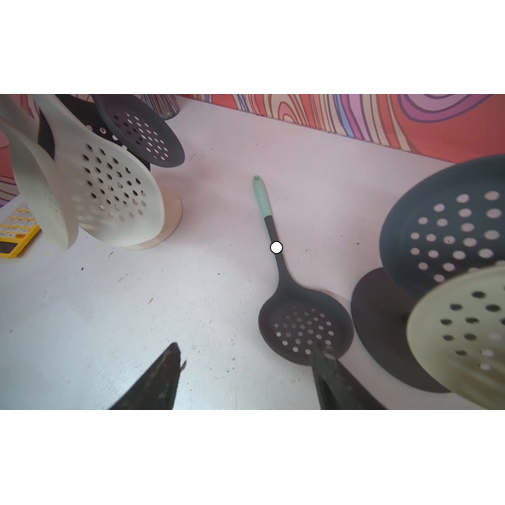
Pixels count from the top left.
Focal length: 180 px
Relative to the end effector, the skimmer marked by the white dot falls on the right.
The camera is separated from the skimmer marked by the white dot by 29 centimetres.
